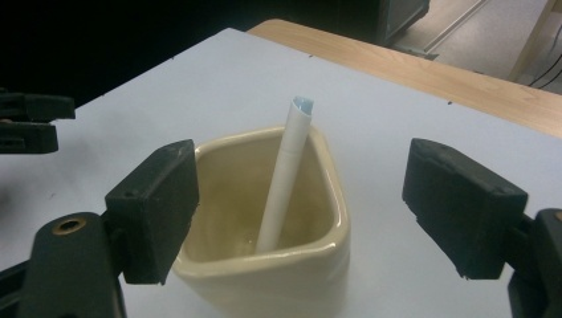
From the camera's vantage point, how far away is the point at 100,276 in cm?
5.2

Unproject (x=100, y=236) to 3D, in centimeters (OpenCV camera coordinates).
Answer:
(-3.8, 1.7, 6.1)

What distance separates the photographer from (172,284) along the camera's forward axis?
22.3 centimetres

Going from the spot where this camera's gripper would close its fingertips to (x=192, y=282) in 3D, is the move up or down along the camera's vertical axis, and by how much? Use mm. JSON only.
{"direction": "down", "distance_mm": 45}

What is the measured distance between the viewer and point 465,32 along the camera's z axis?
179.8 cm

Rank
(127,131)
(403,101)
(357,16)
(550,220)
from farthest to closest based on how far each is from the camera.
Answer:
(357,16) → (127,131) → (403,101) → (550,220)

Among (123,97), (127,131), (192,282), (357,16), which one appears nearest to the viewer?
(192,282)

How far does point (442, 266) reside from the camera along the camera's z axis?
20.4cm

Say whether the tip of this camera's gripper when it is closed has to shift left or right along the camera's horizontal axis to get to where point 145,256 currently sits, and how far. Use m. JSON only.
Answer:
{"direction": "left", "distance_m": 0.042}

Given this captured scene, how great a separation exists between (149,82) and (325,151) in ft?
1.266

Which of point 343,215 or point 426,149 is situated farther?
point 343,215

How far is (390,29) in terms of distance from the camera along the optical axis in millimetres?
1613

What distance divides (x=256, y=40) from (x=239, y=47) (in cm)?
3.1

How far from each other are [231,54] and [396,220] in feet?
1.182

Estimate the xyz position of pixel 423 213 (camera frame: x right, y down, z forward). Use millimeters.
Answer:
(45, 17, 91)

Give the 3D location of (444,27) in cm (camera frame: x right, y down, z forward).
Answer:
(107.4, -86.2, 187.1)

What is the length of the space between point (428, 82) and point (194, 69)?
0.339 m

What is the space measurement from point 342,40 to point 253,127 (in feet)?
0.854

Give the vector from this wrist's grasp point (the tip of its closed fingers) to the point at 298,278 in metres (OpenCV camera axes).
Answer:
(-0.001, 0.046, 0.014)

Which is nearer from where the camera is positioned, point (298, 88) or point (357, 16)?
point (298, 88)

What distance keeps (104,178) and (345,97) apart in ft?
0.946

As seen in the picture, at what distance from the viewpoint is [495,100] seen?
1.108ft

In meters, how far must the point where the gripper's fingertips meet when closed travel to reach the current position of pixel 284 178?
0.046

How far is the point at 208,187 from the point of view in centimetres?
17.8

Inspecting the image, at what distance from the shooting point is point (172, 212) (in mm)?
80

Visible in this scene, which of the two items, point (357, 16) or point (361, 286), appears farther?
point (357, 16)

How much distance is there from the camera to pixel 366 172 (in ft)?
0.878
